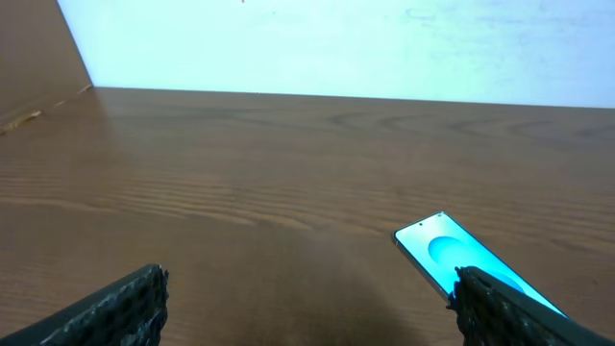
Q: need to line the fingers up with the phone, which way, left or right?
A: Right
